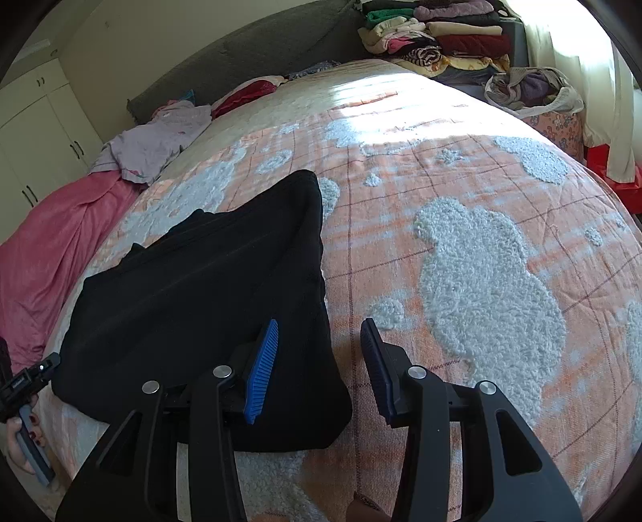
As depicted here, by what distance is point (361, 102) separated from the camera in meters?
0.44

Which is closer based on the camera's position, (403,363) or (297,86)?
(403,363)

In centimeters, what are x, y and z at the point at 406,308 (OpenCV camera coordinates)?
(4.9, 2.5, 13.2)

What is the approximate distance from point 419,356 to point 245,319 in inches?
4.20

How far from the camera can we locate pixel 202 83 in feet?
4.61

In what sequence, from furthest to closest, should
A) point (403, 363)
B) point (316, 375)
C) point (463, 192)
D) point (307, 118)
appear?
point (307, 118) > point (463, 192) > point (316, 375) > point (403, 363)

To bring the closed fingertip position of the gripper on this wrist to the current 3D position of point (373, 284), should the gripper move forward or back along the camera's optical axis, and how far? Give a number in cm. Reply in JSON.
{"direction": "forward", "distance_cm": 2.3}

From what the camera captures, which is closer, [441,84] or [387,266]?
[387,266]

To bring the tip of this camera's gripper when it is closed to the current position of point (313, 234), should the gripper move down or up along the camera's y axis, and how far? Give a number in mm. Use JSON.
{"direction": "up", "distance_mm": 58}

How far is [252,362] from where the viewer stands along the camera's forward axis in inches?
3.32

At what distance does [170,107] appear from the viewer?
3.931 feet

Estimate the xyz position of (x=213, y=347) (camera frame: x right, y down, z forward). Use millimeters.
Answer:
(-70, 55, 146)

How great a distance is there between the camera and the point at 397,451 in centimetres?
8.5

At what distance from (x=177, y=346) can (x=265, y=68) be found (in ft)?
6.40

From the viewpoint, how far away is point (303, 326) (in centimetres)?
13.5

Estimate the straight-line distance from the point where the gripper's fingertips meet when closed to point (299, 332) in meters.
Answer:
0.01

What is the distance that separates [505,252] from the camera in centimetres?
12.9

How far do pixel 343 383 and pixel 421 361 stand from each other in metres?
0.04

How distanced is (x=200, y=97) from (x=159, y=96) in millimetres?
426

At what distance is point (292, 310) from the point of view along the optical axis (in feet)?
0.47

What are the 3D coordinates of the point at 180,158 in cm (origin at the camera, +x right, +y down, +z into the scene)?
(-52.1, -39.5, 76.1)

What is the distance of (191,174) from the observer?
483 millimetres

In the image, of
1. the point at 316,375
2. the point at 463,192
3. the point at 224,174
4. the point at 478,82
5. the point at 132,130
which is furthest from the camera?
the point at 478,82

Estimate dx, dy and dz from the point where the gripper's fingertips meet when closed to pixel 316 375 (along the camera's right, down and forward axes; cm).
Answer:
(-0.2, 2.0, -1.3)

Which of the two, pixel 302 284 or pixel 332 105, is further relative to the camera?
pixel 332 105

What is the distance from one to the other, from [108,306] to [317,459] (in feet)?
0.92

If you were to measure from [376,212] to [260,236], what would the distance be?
0.325ft
